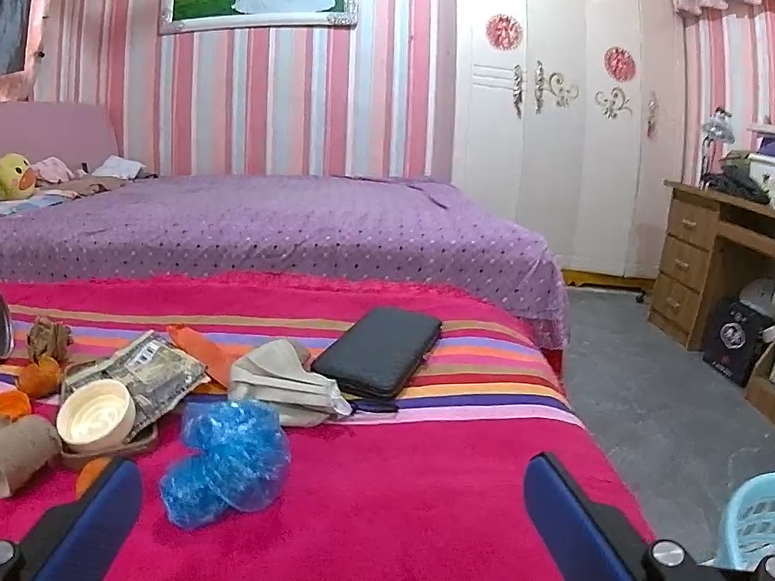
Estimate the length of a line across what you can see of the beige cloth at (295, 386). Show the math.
True span ~ 9.5 cm
Edge pixels: (239, 358), (349, 414)
Apparent span = sqrt((349 - 239)**2 + (414 - 358)**2) = 123 px
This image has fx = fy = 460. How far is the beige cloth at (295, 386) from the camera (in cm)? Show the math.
Distance from the camera = focal length * true span / apparent span = 460 * 9.5 / 123 = 35.5 cm
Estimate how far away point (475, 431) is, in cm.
32.5
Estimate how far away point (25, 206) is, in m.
1.561
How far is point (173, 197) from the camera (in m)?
1.712
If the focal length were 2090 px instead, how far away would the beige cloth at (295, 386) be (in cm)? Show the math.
Distance from the camera = focal length * true span / apparent span = 2090 * 9.5 / 123 = 161.4 cm
